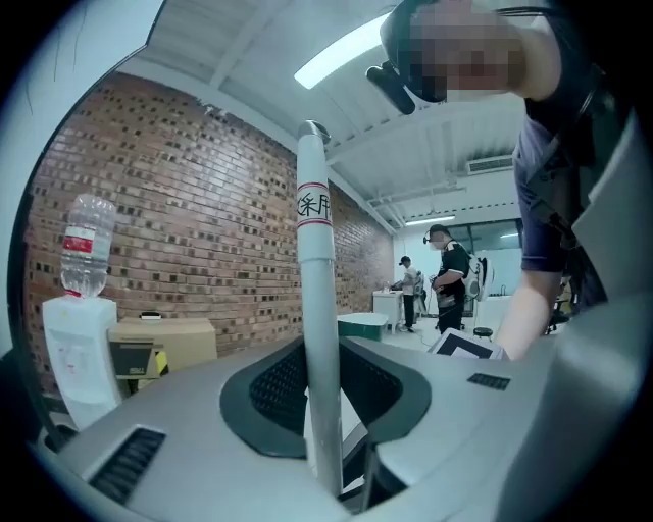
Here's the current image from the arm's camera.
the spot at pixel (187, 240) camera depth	0.80 m.
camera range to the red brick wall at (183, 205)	0.77 m.
